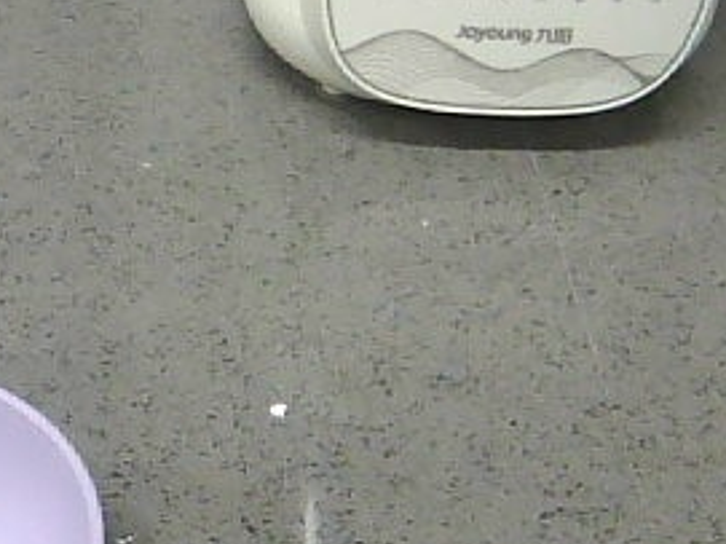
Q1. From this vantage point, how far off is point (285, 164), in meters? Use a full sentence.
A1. The depth of point (285, 164) is 0.53 meters.

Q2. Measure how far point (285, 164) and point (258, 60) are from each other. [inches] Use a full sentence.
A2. The real-world distance between point (285, 164) and point (258, 60) is approximately 3 inches.

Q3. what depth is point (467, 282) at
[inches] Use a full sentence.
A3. The distance between the lens and point (467, 282) is 19 inches.

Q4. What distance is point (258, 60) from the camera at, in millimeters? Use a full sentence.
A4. Point (258, 60) lies at roughly 601 millimeters from the camera.

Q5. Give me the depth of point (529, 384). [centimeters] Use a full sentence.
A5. Point (529, 384) is at a depth of 44 centimeters.

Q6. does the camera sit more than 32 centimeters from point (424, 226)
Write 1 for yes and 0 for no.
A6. 1

